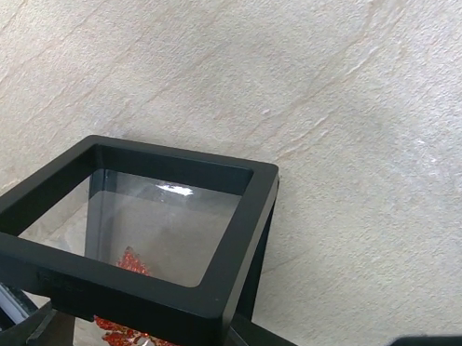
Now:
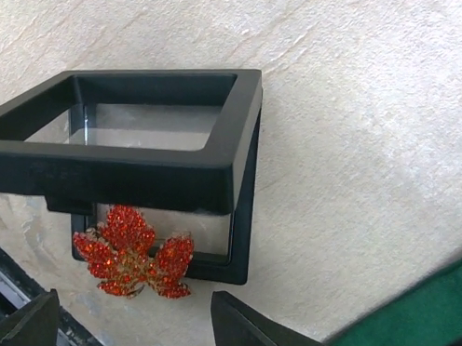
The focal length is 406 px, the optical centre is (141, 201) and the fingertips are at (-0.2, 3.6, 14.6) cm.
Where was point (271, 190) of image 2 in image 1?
[290, 265]
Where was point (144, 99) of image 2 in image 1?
[163, 176]
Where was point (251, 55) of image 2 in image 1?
[272, 134]
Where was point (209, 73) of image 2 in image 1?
[226, 162]
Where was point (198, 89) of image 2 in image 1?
[215, 176]
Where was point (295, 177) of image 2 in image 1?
[315, 255]
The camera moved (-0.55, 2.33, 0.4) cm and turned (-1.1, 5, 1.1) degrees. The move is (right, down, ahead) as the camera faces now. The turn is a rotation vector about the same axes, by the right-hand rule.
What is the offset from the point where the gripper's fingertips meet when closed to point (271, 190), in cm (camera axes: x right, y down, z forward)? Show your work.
Same point in image 1: (290, 265)
Lens distortion: small
Corrected for the turn = (290, 265) rotated by (1.1, -5, -1.1) degrees = (252, 253)
Parallax in y = 253 - 190 = 63 px
Pixels from centre = 253 - 201 = 52 px
Depth = (focal length * move down - pixels from centre * move ahead) / parallax = (406 * 2.33 - 52 * 0.4) / 63 = (945.98 - 20.8) / 63 = 925.18 / 63 = 14.7 cm
Right of the camera = (x - centre x) * depth / focal length = (271 - 141) * 14.7 / 406 = 4.7 cm
Down from the camera = (y - centre y) * depth / focal length = (190 - 201) * 14.7 / 406 = -0.4 cm
From the fingertips = (right, down, depth) - fingertips = (4.7, -0.4, 14.7) - (-0.2, 3.6, 14.6) = (4.9, -4.0, 0.1) cm
Between the fingers? no
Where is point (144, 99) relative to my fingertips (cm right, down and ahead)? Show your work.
Same point in image 1: (163, 176)
Lens distortion: small
Corrected for the turn = (163, 176) rotated by (1.1, -5, -1.1) degrees = (127, 168)
Parallax in y = 168 - 99 = 69 px
Pixels from centre = 168 - 201 = -33 px
Depth = (focal length * move down - pixels from centre * move ahead) / parallax = (406 * 2.33 - (-33) * 0.4) / 69 = (945.98 - (-13.2)) / 69 = 959.18 / 69 = 13.9 cm
Right of the camera = (x - centre x) * depth / focal length = (144 - 141) * 13.9 / 406 = 0.1 cm
Down from the camera = (y - centre y) * depth / focal length = (99 - 201) * 13.9 / 406 = -3.5 cm
From the fingertips = (right, down, depth) - fingertips = (0.1, -3.5, 13.9) - (-0.2, 3.6, 14.6) = (0.3, -7.1, -0.7) cm
Between the fingers? no
